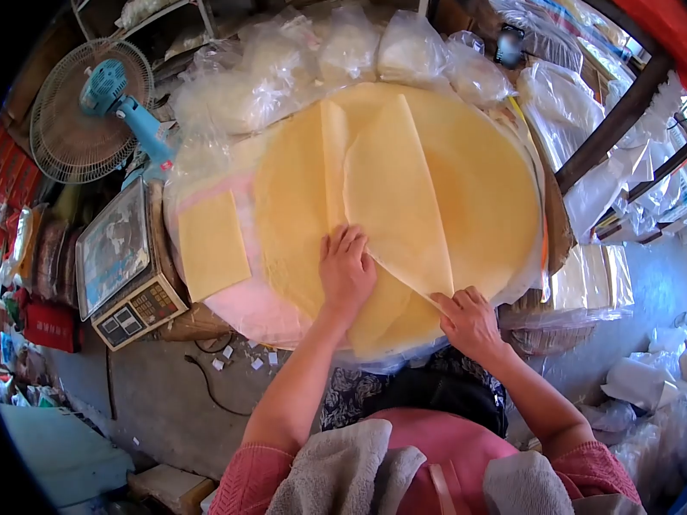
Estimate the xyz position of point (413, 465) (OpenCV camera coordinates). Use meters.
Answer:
(0.061, 0.202, 0.191)

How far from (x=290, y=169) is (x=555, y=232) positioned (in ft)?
1.819

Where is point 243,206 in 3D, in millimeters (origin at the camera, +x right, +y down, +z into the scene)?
(-198, -99, 490)

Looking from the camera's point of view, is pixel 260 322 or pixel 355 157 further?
pixel 355 157

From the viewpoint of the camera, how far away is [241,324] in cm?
43.1

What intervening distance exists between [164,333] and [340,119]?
2.075ft

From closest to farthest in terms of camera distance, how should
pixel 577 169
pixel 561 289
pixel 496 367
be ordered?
pixel 496 367 < pixel 577 169 < pixel 561 289

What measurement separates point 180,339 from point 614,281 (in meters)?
1.293

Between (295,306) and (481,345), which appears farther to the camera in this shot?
(295,306)

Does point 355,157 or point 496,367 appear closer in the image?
point 496,367

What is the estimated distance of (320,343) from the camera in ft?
1.154

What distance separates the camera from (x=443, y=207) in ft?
1.463

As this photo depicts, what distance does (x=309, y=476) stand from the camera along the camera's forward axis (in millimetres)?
171

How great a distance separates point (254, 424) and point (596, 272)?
0.942 m

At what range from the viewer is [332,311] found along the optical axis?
368mm

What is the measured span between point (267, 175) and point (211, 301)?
265 mm

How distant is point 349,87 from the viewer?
545mm

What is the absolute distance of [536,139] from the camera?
0.440m

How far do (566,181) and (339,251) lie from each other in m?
0.522

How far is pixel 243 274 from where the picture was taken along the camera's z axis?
1.455 feet

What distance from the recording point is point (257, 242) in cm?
46.4

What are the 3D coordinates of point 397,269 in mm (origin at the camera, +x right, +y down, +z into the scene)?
(85, 20, 414)

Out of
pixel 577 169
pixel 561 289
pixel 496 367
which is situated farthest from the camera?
pixel 561 289
